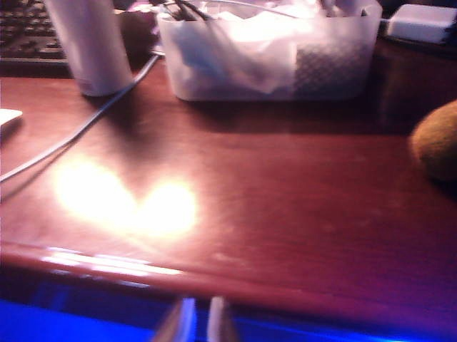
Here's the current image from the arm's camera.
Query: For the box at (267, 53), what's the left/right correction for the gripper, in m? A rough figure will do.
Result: Right by 0.04 m
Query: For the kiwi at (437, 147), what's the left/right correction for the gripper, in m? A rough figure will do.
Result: Right by 0.15 m
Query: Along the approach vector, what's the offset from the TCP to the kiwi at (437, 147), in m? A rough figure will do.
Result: 0.15 m
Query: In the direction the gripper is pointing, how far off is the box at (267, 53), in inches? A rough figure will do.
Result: 11 in
